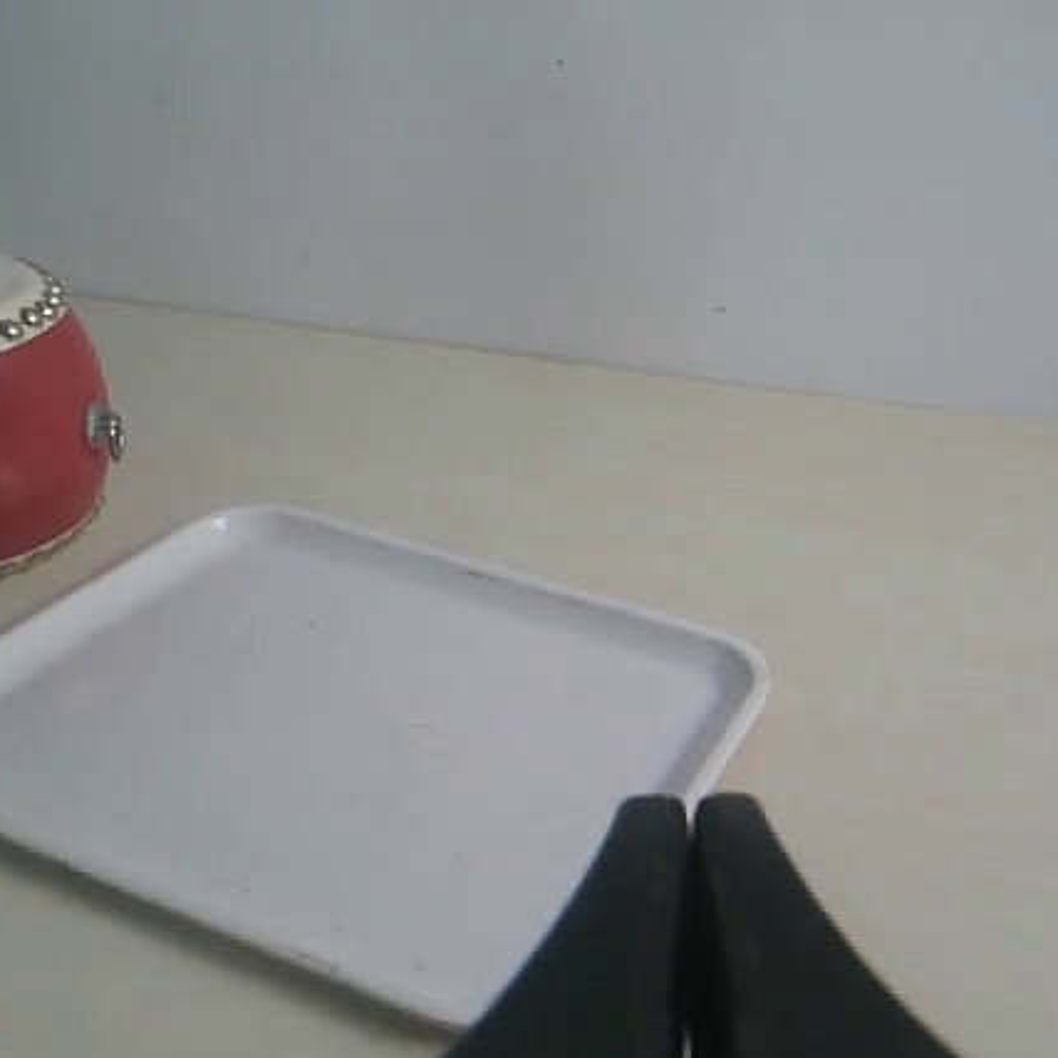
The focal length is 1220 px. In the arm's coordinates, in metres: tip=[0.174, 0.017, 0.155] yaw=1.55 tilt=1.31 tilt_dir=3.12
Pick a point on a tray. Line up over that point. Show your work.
Tray: at (348, 744)
Spot straight below the gripper: below the picture
Gap right in the picture ≈ -0.105 m
Gap up in the picture ≈ 0.220 m
Picture right, in the arm's axes = (cos(yaw), sin(yaw)) = (cos(1.55), sin(1.55)) = (0.021, 1.000)
Picture up, in the arm's axes = (-sin(yaw), cos(yaw)) = (-1.000, 0.021)
Move = gap right × picture right + gap up × picture up = -0.105 × (0.021, 1.000) + 0.220 × (-1.000, 0.021) = (-0.222, -0.100) m
Goal = tip + move = (0.174, 0.017) + (-0.222, -0.100) = (-0.048, -0.083) m
Distance to move = √((-0.222)² + (-0.100)²) = 0.243 m
Lined up already (within 0.02 m)? 0.243 ≥ 0.02, so no
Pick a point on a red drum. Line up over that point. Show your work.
Red drum: at (6, 427)
Spot straight below the gripper: below the picture
Gap right in the picture ≈ -0.243 m
Gap up in the picture ≈ 0.318 m
Picture right, in the arm's axes = (cos(yaw), sin(yaw)) = (cos(1.55), sin(1.55)) = (0.021, 1.000)
Picture up, in the arm's axes = (-sin(yaw), cos(yaw)) = (-1.000, 0.021)
Move = gap right × picture right + gap up × picture up = -0.243 × (0.021, 1.000) + 0.318 × (-1.000, 0.021) = (-0.323, -0.236) m
Goal = tip + move = (0.174, 0.017) + (-0.323, -0.236) = (-0.149, -0.219) m
Distance to move = √((-0.323)² + (-0.236)²) = 0.400 m
Lined up already (within 0.02 m)? 0.400 ≥ 0.02, so no
